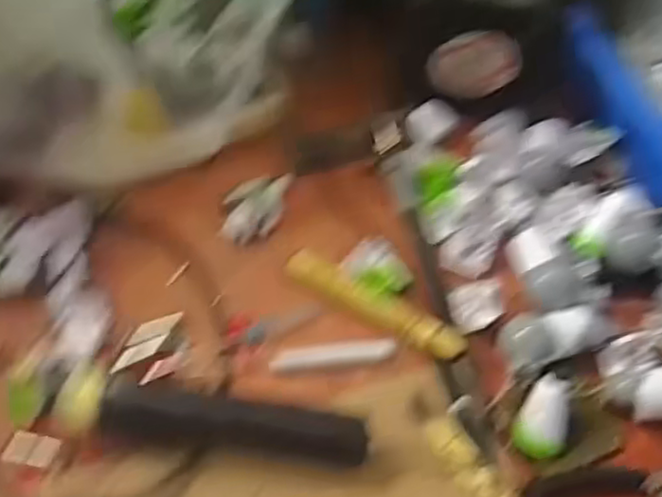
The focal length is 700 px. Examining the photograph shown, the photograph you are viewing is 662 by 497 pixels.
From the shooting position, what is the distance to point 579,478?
441mm

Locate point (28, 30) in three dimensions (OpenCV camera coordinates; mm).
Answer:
(-197, -142, 459)

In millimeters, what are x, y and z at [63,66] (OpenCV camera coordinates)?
(-180, -122, 473)

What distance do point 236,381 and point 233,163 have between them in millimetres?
173

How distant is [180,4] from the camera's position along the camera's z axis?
0.56 metres

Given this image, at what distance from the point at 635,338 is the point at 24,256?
43.1 cm

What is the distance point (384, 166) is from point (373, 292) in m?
0.10

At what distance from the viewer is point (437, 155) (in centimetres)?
56.7

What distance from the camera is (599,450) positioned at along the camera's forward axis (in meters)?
0.45

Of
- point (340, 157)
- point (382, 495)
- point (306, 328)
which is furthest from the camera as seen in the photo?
point (340, 157)

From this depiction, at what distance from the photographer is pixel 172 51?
21.80 inches

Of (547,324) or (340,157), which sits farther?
(340,157)

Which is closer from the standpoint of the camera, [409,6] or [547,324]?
[547,324]

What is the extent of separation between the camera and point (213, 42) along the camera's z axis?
1.646 feet

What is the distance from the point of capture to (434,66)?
53.8 cm

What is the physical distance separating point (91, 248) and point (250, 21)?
19.7cm

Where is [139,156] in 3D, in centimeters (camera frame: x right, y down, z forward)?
(-13.7, -6.6, 50.4)

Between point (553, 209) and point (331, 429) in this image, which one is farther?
point (553, 209)

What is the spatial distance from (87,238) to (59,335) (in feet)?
0.24

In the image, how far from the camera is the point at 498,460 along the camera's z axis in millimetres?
438

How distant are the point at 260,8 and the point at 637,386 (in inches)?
13.88

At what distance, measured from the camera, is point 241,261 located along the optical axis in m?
0.52

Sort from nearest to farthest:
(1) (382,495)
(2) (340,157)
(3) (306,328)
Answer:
(1) (382,495) < (3) (306,328) < (2) (340,157)
